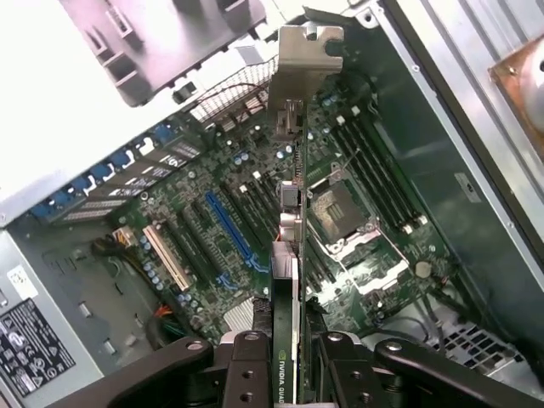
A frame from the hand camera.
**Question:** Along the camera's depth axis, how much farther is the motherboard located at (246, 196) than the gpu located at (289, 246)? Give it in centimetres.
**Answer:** 24.6 cm.

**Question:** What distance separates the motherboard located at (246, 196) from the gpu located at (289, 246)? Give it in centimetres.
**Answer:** 25.1 cm.

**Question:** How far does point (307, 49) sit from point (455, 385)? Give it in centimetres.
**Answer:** 11.0 cm.

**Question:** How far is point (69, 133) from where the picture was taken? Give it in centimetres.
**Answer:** 41.7 cm.

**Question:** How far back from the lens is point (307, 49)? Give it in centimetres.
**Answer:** 11.7 cm.

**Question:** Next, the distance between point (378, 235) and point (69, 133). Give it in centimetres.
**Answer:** 40.2 cm.

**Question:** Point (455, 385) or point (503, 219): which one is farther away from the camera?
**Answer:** Point (503, 219).

